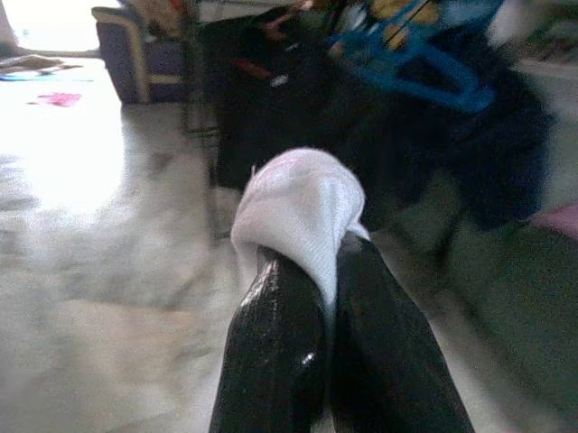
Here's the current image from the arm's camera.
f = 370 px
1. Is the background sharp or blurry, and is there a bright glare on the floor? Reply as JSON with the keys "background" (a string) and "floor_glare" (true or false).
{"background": "blurry", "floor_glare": true}
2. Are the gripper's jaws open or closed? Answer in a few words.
Closed, pinching something
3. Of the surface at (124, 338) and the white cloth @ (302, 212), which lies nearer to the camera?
white cloth @ (302, 212)
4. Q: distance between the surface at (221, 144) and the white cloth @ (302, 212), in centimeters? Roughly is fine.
69
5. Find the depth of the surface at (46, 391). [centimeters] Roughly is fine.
79
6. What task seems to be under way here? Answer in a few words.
Picking up or moving a white cloth
